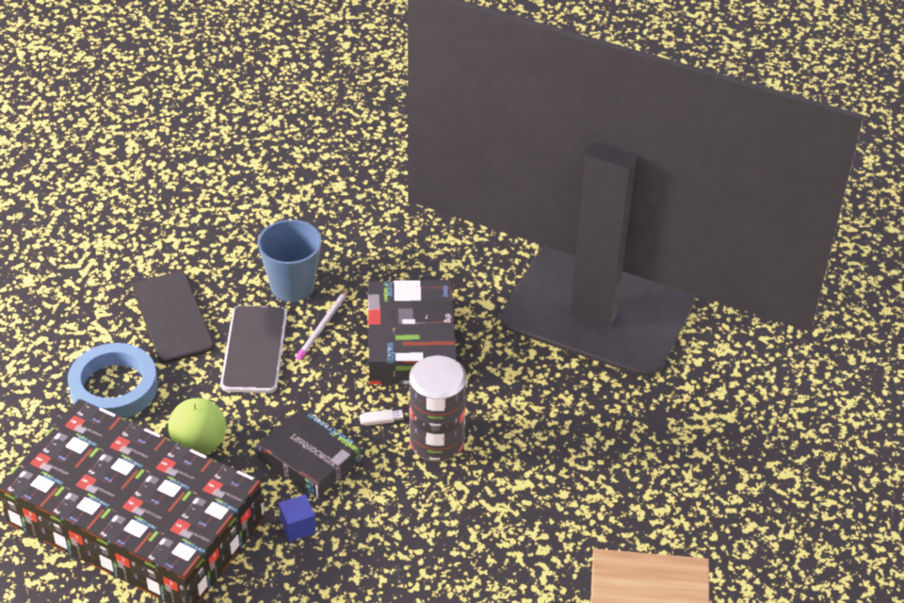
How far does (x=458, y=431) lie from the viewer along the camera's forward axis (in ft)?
6.659

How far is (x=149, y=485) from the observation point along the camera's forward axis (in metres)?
1.935

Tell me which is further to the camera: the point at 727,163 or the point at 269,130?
the point at 269,130

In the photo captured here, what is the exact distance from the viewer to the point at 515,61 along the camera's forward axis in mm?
2011

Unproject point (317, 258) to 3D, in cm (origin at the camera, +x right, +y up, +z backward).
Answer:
(-17.2, 5.5, -220.7)

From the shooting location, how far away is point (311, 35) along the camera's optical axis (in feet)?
8.650

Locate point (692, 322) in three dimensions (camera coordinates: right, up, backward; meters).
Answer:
(0.311, -0.027, -2.226)

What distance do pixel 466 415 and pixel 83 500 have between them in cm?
47.6

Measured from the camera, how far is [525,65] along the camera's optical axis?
2.008 metres

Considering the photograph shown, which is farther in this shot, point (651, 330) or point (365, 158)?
point (365, 158)

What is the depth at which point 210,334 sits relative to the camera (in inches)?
86.05

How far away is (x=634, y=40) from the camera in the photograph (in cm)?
264.3

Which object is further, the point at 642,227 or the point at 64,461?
the point at 642,227

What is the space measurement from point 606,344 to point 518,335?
0.373 feet

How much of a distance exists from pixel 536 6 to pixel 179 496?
1119 mm

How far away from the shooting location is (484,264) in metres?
2.294

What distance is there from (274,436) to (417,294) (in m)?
0.279
